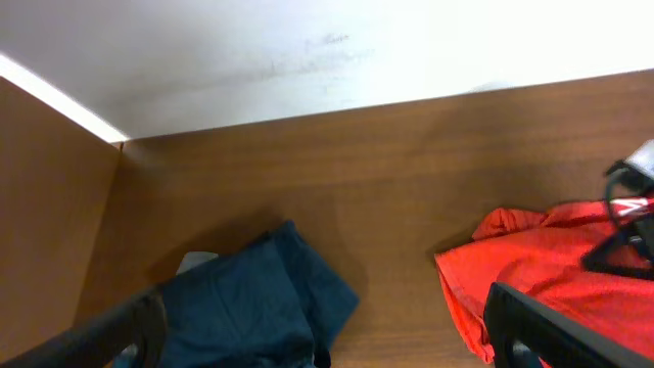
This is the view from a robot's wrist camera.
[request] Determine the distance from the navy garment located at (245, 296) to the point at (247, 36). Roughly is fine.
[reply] approximately 37 cm
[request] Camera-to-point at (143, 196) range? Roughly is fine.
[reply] approximately 67 cm
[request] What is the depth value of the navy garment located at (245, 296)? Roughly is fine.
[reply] approximately 46 cm
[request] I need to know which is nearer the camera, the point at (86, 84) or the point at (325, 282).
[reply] the point at (325, 282)
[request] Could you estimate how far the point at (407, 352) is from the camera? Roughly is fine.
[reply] approximately 46 cm
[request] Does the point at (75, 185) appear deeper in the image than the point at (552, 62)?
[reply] yes
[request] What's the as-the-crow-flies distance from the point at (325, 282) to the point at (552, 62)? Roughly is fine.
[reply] approximately 50 cm
